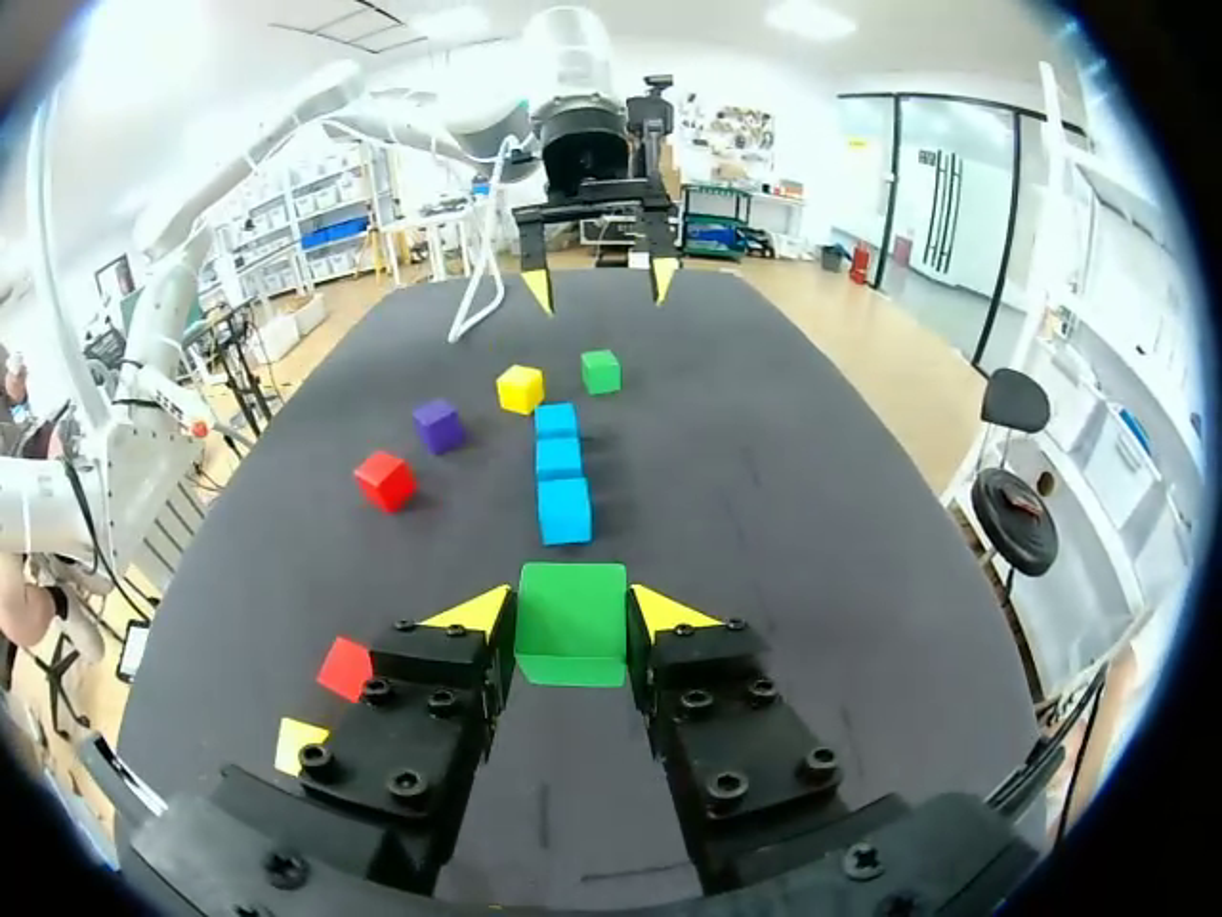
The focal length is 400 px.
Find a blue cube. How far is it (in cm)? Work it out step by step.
Position in the image: (566, 516)
Endpoints: (562, 480), (567, 543)
Span in pixels = sqrt((567 - 562)^2 + (543 - 480)^2) = 63 px
Real span ≈ 3.9 cm
Distance = focal length * real span / span in pixels = 400 * 3.9 / 63 = 24.8 cm
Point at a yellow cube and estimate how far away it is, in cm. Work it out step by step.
Position in the image: (520, 386)
Endpoints: (520, 365), (520, 413)
Span in pixels = 413 - 365 = 48 px
Real span ≈ 4.3 cm
Distance = focal length * real span / span in pixels = 400 * 4.3 / 48 = 35.8 cm
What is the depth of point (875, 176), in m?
2.783
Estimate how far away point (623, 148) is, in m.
0.245
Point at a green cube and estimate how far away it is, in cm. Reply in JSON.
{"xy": [569, 640], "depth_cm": 9.3}
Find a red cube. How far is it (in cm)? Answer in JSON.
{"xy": [384, 476], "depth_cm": 25.7}
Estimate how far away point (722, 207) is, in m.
3.577
